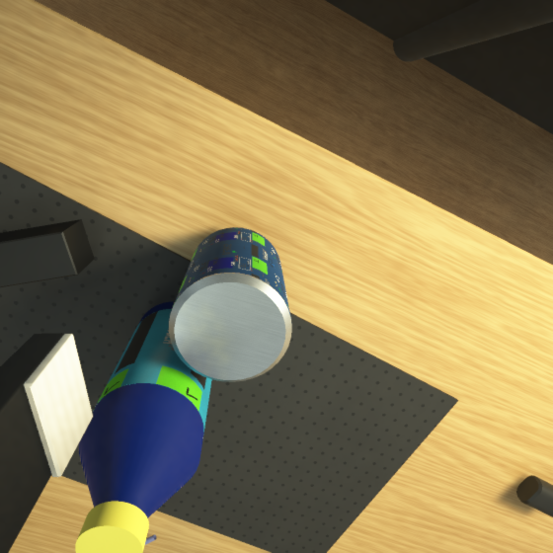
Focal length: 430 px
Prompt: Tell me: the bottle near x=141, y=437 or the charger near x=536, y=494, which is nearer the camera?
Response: Going with the bottle.

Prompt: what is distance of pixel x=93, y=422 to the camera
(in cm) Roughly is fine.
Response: I'd estimate 24 cm.

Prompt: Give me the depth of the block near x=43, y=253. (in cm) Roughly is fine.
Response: Somewhere near 31 cm.

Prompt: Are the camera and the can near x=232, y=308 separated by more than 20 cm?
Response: yes

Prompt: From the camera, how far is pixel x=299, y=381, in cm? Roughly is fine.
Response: Estimated at 40 cm.

